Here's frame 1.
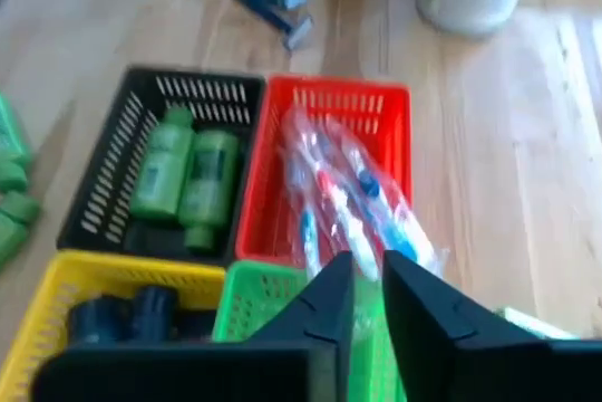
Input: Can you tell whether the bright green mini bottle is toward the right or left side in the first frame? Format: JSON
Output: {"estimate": "left"}
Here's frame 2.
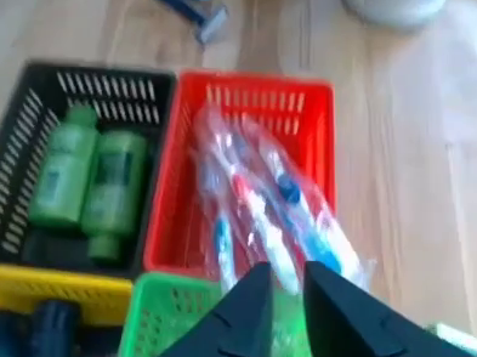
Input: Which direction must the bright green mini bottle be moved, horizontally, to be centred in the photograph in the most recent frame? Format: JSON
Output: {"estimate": "right"}
